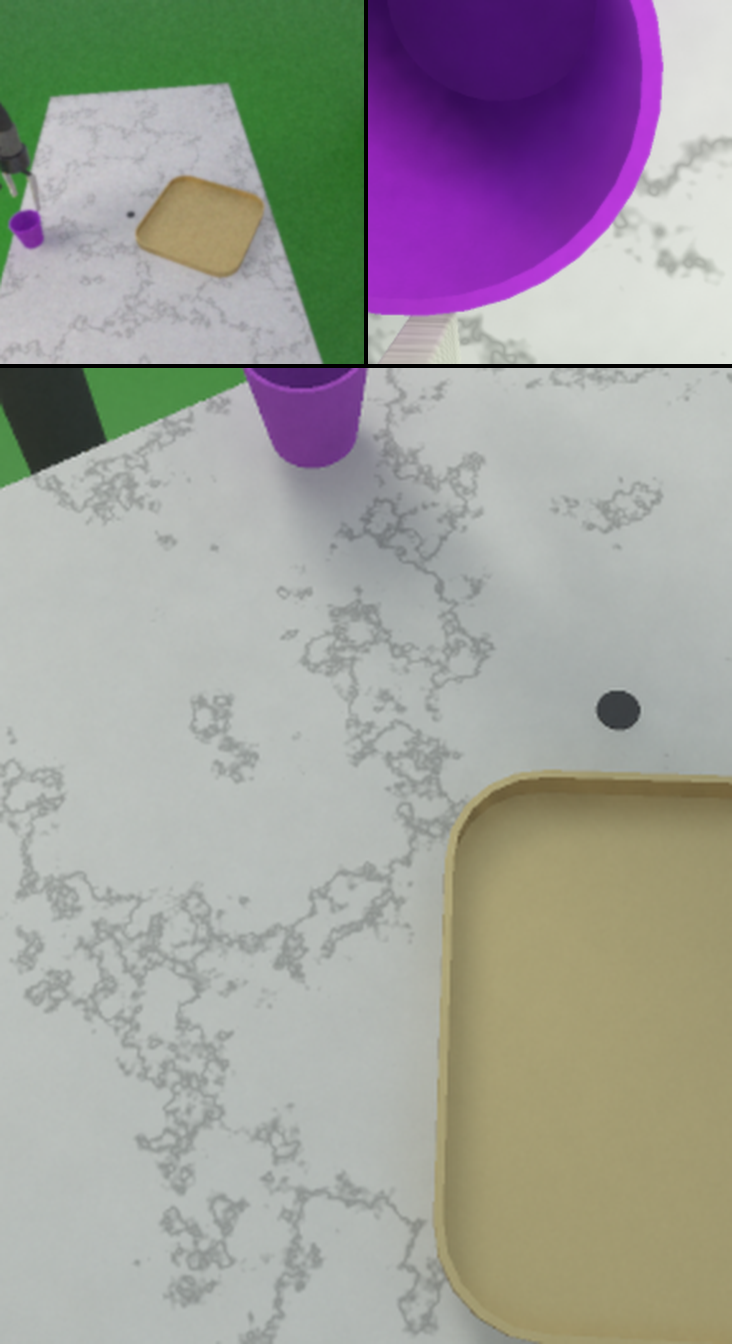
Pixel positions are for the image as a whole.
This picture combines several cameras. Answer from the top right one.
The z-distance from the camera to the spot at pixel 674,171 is 20.0cm.
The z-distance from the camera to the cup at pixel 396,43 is 19.0cm.
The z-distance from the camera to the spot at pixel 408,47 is 19.2cm.
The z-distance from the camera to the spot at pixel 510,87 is 19.3cm.
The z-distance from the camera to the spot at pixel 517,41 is 18.8cm.
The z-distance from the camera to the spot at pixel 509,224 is 14.0cm.
